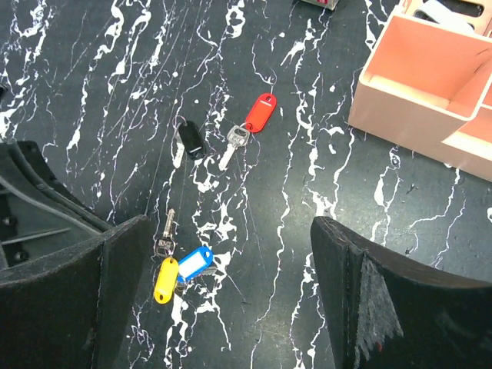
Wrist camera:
- If the red key at x=265, y=104 were exchanged with the yellow key at x=166, y=282, would the red key at x=265, y=104 have to travel leftward in the camera's view?
- yes
- If this image were a map with north pointing up, which of the red key at x=265, y=104 or the yellow key at x=166, y=282 would lie further north?
- the red key
- If the robot's rightward approach in the camera view was meant to end in line with the yellow key at x=166, y=282, which error did it make, overshot or stopped short?
- overshot
- If y counts upward from the bottom of the image, does min(y of the red key at x=265, y=104, y of the yellow key at x=166, y=282) equal the y of the red key at x=265, y=104?
- no
